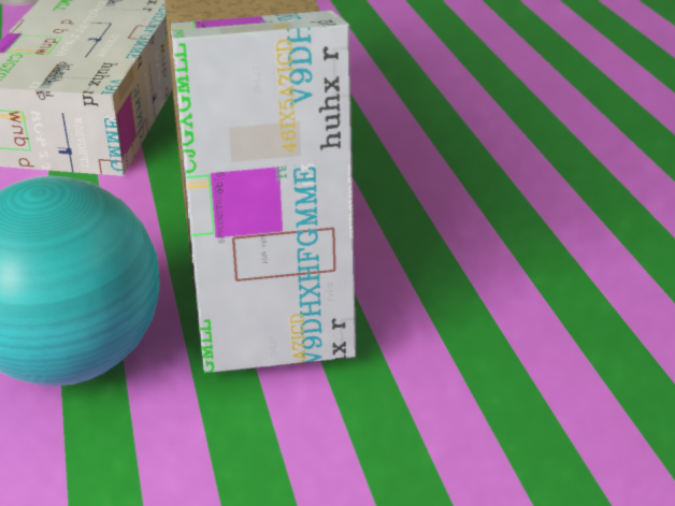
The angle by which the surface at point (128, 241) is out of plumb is 37°.
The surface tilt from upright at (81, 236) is 53°.
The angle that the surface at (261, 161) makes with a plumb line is 14°.
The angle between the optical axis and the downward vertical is 53°.
